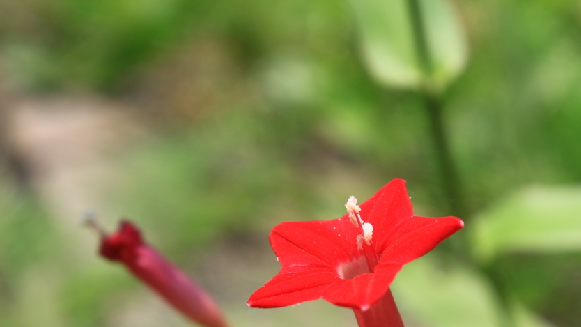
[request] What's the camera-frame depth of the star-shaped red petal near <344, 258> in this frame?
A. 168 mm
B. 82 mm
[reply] B. 82 mm
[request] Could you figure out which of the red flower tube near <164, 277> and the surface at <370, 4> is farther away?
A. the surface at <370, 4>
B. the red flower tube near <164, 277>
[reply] A. the surface at <370, 4>
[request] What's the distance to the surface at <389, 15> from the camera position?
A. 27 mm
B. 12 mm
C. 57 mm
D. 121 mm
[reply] D. 121 mm
